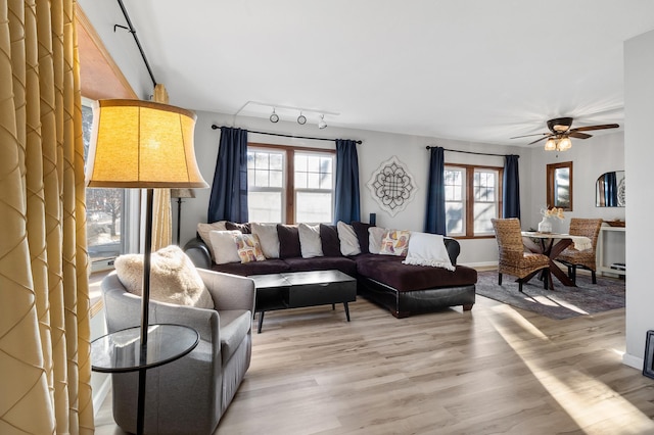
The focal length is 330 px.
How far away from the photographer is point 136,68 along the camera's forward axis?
8.95 feet

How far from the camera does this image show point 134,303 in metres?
1.53

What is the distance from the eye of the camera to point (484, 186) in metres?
6.63

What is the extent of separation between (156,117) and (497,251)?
22.3 ft

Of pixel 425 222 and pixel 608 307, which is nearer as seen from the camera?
pixel 608 307

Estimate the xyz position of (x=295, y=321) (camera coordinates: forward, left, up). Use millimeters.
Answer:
(3254, 304, -1010)

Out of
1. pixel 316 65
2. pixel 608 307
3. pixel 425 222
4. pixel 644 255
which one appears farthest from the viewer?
pixel 425 222

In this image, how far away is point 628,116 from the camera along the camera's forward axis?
94.1 inches

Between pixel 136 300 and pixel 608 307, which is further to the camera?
pixel 608 307

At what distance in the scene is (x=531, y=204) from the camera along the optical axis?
6.81 meters

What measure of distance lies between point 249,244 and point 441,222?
11.6ft

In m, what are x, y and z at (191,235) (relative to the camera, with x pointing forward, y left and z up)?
(4.65, 1.88, -0.25)

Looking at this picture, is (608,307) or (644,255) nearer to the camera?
(644,255)

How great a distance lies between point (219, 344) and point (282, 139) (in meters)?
3.85

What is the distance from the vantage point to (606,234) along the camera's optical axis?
551cm

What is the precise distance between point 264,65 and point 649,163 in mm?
3070

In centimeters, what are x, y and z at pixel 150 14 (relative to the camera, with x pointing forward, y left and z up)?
(228, 120, 139)

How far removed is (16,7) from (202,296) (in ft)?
5.36

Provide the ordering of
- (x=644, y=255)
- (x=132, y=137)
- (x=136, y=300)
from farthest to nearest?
(x=644, y=255) → (x=136, y=300) → (x=132, y=137)

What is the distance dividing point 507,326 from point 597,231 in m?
2.93

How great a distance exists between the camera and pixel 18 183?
72 centimetres

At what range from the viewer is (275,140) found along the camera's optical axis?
195 inches

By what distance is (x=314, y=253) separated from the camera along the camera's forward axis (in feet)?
14.4
